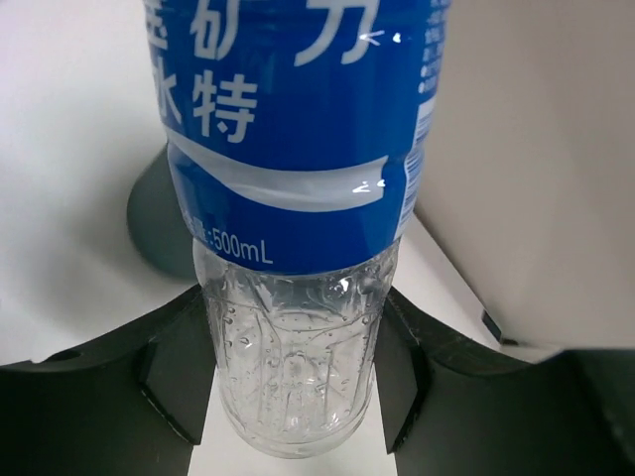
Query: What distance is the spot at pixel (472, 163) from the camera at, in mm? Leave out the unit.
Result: 646
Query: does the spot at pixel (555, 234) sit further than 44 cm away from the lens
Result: yes
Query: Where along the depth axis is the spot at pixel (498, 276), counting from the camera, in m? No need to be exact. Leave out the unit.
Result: 0.84
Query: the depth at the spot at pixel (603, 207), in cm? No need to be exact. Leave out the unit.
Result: 59
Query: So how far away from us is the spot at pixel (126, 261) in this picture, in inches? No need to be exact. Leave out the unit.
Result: 18
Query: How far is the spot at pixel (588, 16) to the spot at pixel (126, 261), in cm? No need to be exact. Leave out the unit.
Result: 58
